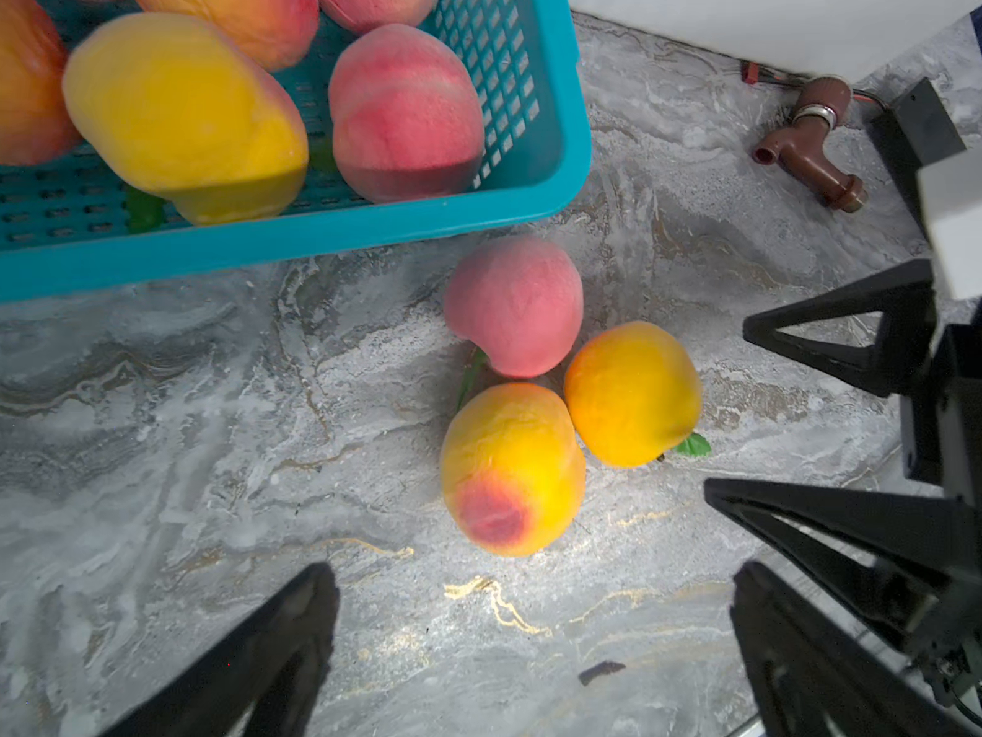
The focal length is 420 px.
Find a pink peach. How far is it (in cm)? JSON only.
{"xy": [409, 132], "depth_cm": 18.9}
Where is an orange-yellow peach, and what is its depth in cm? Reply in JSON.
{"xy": [512, 460], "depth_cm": 19.4}
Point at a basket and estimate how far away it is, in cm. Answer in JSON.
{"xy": [54, 259], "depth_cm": 12.0}
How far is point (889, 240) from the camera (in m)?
0.39
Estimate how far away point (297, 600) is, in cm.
8.1
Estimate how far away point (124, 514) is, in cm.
20.4
